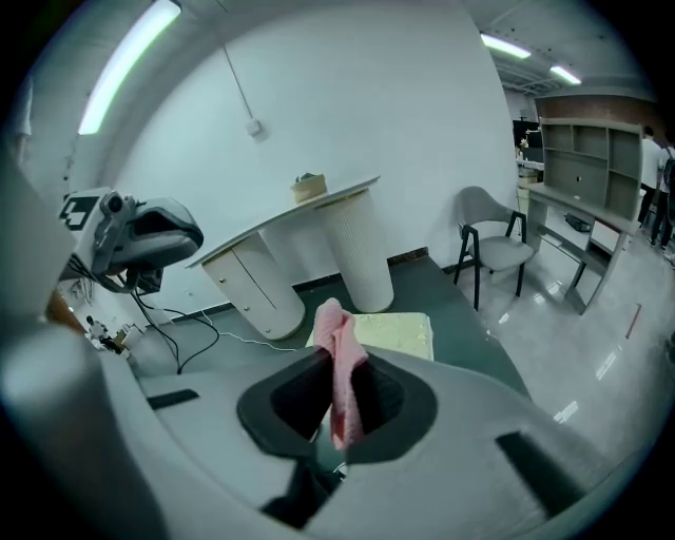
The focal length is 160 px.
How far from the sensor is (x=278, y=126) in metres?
0.79

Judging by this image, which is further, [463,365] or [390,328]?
[463,365]

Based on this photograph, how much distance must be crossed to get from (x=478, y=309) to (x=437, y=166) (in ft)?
3.65

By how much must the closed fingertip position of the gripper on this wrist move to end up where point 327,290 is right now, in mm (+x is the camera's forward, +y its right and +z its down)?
(1255, -97, 170)

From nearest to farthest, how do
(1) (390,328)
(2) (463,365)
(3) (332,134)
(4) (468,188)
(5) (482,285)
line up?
(1) (390,328) → (2) (463,365) → (3) (332,134) → (4) (468,188) → (5) (482,285)

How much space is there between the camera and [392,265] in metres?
1.32

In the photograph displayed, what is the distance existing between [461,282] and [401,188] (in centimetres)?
102.3

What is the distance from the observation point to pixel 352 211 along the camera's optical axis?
650 millimetres

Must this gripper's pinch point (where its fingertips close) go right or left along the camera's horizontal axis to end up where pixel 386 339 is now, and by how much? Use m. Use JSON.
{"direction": "right", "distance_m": 0.126}

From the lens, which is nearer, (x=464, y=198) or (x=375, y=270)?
(x=375, y=270)

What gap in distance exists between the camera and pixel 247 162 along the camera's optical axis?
90.6 centimetres

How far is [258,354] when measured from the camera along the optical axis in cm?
98.3

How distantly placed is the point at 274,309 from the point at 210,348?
1018mm

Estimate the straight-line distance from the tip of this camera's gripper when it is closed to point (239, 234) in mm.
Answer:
699

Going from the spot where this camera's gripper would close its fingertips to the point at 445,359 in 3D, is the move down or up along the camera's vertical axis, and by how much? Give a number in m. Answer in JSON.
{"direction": "down", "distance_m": 0.383}

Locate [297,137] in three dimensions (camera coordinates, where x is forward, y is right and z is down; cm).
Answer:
(84.0, -26.6, -82.0)

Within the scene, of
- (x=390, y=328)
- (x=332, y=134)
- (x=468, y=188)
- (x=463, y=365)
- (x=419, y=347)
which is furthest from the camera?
(x=468, y=188)

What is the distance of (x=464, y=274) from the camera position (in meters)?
1.30

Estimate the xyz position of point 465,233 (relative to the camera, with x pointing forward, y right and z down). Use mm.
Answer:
(847, 807, -201)

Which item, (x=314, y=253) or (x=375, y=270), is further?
(x=314, y=253)

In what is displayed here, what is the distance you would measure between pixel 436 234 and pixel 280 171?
127.7cm

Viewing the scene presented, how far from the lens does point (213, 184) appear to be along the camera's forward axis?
957 millimetres

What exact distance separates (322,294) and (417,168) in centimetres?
121.9

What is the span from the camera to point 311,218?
1140 millimetres

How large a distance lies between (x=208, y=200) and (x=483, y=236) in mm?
2373

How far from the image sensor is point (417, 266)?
3.936ft

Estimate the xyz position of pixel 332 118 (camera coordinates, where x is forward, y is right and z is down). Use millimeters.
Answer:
(781, -42, -917)
